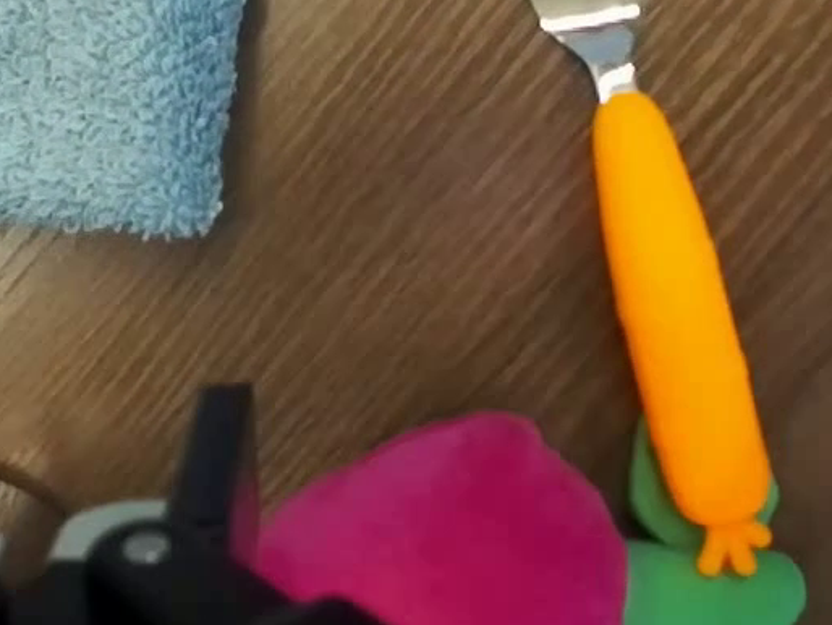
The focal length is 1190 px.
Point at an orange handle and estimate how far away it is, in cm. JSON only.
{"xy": [677, 326], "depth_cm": 22.8}
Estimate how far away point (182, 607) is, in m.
0.10
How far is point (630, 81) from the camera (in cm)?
24.1
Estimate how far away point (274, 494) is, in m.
0.26
